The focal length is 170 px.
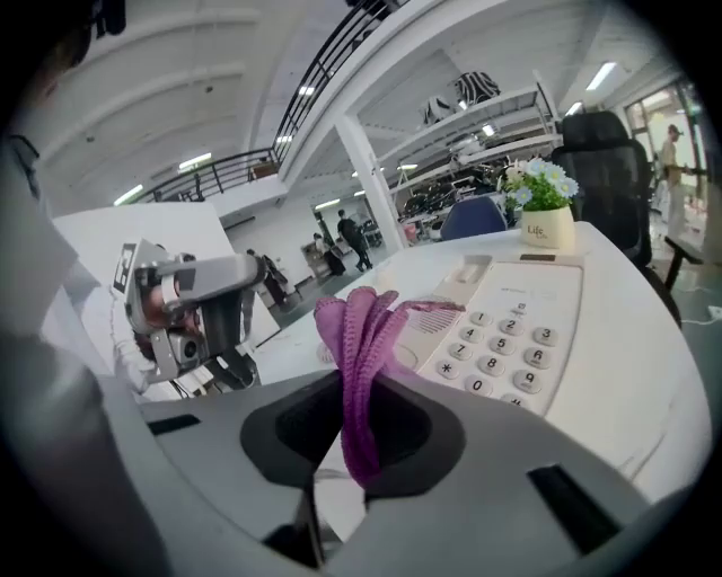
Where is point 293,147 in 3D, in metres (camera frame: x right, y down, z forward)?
(-1.177, -2.522, 2.469)

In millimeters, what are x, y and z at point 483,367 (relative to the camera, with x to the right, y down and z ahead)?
(93, 61, 103)

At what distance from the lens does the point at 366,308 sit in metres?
0.103

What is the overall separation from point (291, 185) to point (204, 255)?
2.649 metres

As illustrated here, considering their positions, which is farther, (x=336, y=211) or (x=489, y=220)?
(x=336, y=211)

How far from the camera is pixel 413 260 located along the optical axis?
1.784 ft

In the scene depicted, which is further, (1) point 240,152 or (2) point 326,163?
(1) point 240,152

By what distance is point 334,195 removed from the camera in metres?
5.130

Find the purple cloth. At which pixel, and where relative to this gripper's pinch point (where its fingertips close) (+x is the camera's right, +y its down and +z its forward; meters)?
[358,338], offset (0.007, -0.022, -0.010)

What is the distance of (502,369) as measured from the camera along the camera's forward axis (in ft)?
0.304

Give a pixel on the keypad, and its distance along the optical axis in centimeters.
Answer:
(508, 344), 10.1 centimeters

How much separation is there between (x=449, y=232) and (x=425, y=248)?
624mm

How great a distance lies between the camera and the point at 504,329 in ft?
0.365

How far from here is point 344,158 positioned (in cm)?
344.5

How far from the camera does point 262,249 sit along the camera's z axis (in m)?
4.283

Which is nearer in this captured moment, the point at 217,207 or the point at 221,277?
the point at 221,277

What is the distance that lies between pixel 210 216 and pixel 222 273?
2.528 metres

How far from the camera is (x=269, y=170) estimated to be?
11.283ft

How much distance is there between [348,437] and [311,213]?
568.6cm
